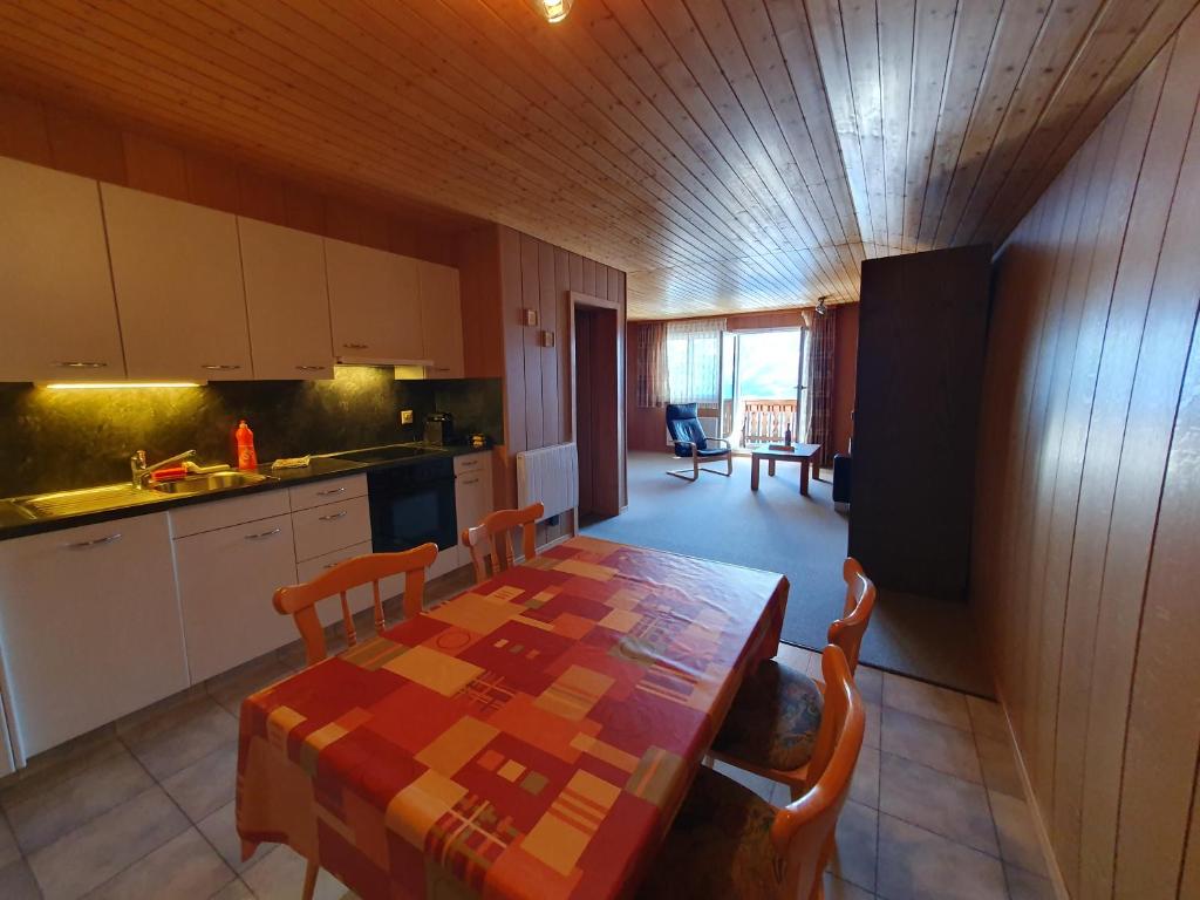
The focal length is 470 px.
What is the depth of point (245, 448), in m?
2.484
